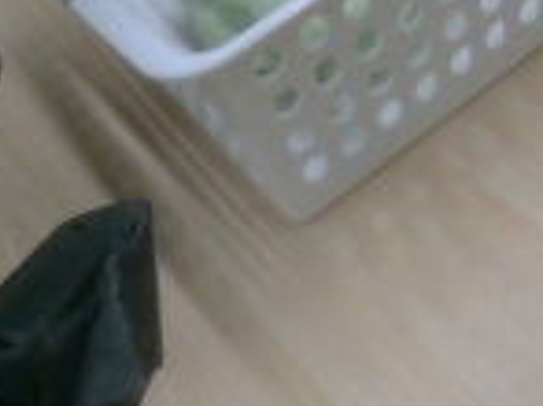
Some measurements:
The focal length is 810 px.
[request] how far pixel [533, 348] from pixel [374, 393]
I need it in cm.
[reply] ~4.6 cm
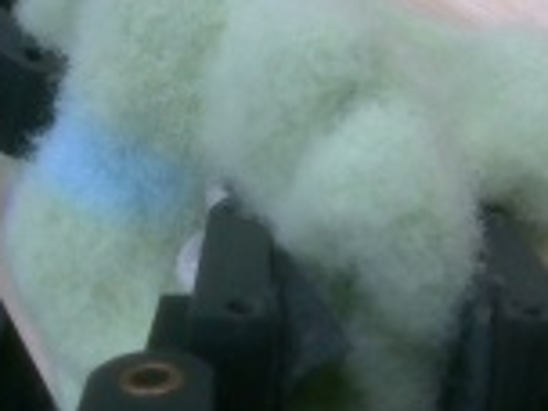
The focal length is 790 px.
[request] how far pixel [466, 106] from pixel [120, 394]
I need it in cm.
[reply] ~5.1 cm
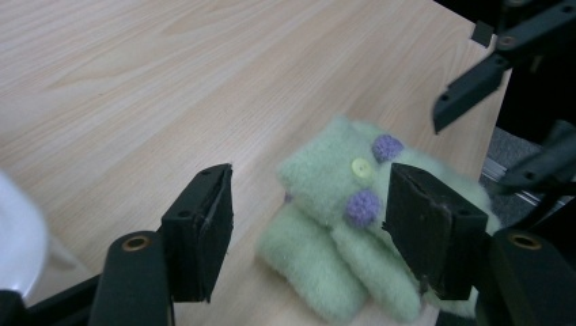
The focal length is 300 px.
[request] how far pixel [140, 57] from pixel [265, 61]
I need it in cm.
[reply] ~9.1 cm
